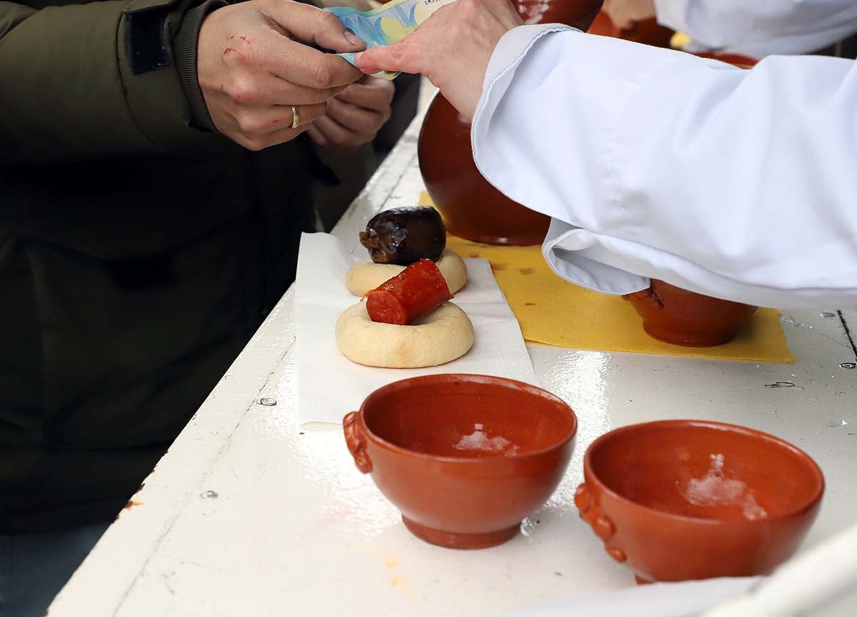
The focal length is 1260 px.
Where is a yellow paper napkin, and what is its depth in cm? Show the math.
Pixel: (600, 312)
Opposite edges: (420, 201), (793, 360)
Apparent span = √((793 − 420)² + (360 − 201)²) = 405 px
Actual span ≈ 32.1 cm
Depth = focal length × actual span / apparent span = 1260 × 32.1 / 405 = 99.9 cm
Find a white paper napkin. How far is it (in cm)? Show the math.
Pixel: (358, 381)
Opposite edges: (298, 331), (523, 338)
Apparent span = √((523 − 298)² + (338 − 331)²) = 225 px
Actual span ≈ 17.0 cm
Depth = focal length × actual span / apparent span = 1260 × 17.0 / 225 = 95.2 cm
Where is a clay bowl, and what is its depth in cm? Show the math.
Pixel: (698, 500)
Opposite edges: (577, 492), (818, 505)
Apparent span = √((818 − 577)² + (505 − 492)²) = 241 px
Actual span ≈ 13.1 cm
Depth = focal length × actual span / apparent span = 1260 × 13.1 / 241 = 68.5 cm
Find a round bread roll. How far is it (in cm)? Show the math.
Pixel: (404, 339)
Opposite edges: (336, 339), (471, 337)
Apparent span = √((471 − 336)² + (339 − 337)²) = 135 px
Actual span ≈ 9.8 cm
Depth = focal length × actual span / apparent span = 1260 × 9.8 / 135 = 91.5 cm
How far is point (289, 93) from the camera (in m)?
0.987
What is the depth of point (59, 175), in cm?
108.7
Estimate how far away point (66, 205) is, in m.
1.086
